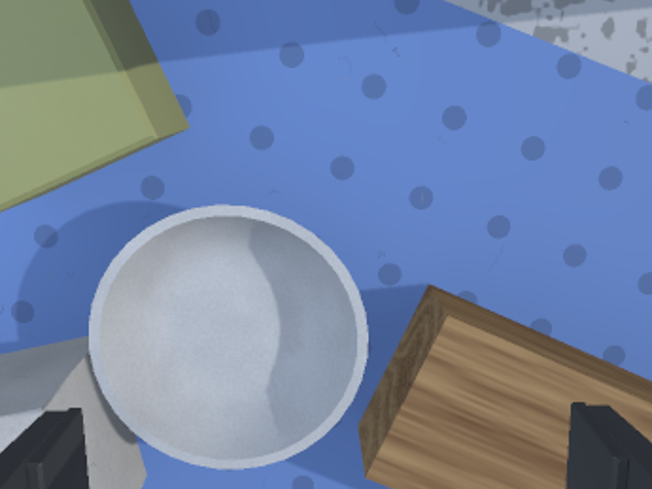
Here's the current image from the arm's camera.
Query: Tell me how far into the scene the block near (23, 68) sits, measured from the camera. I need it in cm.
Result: 14.7 centimetres from the camera.
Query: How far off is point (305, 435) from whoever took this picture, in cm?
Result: Roughly 19.5 centimetres.
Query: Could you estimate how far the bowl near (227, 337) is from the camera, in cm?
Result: It's about 20.5 centimetres away.
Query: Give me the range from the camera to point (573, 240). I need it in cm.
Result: 20.5 centimetres or so.
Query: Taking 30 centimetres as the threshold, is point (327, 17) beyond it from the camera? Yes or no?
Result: No
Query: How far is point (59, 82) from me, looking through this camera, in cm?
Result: Roughly 14.7 centimetres.
